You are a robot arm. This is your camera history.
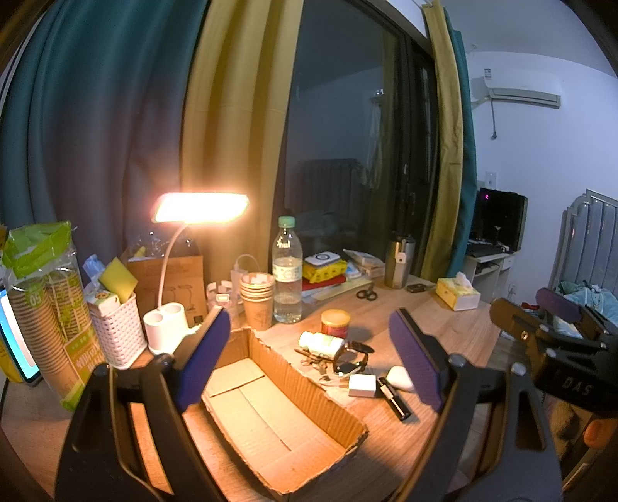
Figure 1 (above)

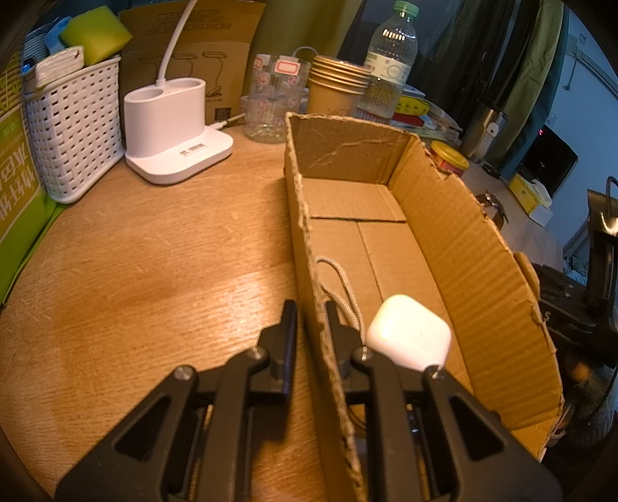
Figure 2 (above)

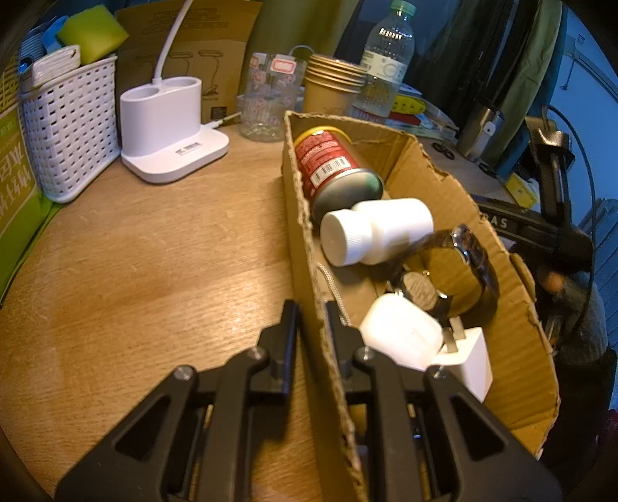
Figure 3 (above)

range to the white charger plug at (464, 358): 9.1 cm
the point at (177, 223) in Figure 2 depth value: 15.6 cm
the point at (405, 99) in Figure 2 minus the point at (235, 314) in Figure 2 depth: 24.7 cm
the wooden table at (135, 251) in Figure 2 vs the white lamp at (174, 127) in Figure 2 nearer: the wooden table
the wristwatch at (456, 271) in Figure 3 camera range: 14.8 cm
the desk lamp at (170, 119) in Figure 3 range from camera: 17.4 cm
